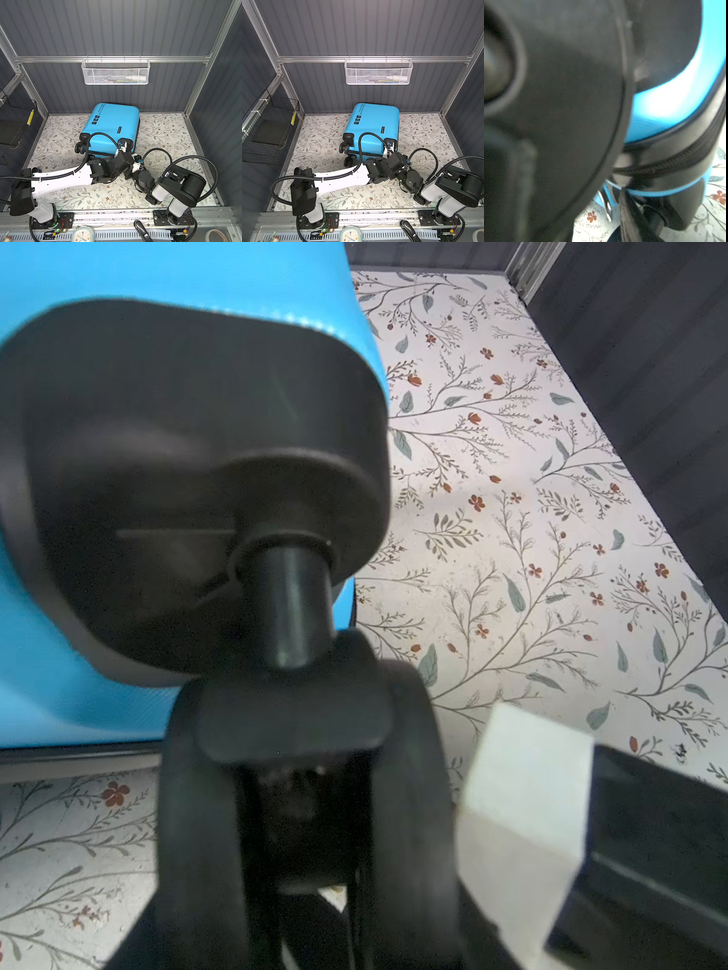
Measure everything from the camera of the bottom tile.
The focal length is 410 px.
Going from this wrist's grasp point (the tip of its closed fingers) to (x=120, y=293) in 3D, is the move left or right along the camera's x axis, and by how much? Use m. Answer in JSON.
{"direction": "left", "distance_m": 0.026}

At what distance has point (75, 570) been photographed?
6.3 cm

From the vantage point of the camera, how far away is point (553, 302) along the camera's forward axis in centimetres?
61.7

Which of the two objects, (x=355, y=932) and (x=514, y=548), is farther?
(x=514, y=548)

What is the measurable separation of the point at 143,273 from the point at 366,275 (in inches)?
21.17

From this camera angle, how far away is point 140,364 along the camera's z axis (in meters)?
0.059

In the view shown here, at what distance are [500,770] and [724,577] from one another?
562 millimetres

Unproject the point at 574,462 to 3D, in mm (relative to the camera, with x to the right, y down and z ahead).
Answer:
(221, -144, 473)

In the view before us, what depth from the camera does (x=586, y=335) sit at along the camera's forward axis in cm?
58.6

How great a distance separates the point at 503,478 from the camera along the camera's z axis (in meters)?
0.431

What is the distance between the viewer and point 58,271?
0.060 metres

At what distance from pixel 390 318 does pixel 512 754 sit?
1.699ft

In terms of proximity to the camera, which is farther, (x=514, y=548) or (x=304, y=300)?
(x=514, y=548)

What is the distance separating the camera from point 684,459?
1.695 feet

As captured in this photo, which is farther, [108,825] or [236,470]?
[108,825]

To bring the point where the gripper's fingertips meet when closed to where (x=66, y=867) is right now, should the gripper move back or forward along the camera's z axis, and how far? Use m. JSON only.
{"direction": "forward", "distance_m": 0.114}

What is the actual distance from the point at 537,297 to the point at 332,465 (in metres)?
0.745

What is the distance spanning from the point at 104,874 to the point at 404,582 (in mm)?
276

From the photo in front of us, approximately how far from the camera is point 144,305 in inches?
2.43

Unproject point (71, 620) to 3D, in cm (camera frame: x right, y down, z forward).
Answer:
(-5.4, 0.2, 6.8)

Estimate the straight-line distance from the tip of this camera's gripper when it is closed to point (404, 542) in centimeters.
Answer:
29.4

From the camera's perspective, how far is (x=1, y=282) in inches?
2.26

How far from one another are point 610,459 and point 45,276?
548 mm

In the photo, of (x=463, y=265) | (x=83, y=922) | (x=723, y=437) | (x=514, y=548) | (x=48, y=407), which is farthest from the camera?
(x=463, y=265)

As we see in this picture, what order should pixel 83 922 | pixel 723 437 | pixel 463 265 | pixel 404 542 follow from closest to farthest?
pixel 83 922 < pixel 404 542 < pixel 723 437 < pixel 463 265

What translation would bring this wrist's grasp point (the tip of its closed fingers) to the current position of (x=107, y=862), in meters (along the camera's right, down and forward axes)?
(-0.132, 0.086, 0.121)

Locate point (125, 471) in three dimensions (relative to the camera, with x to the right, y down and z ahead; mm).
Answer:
(-37, -19, 58)
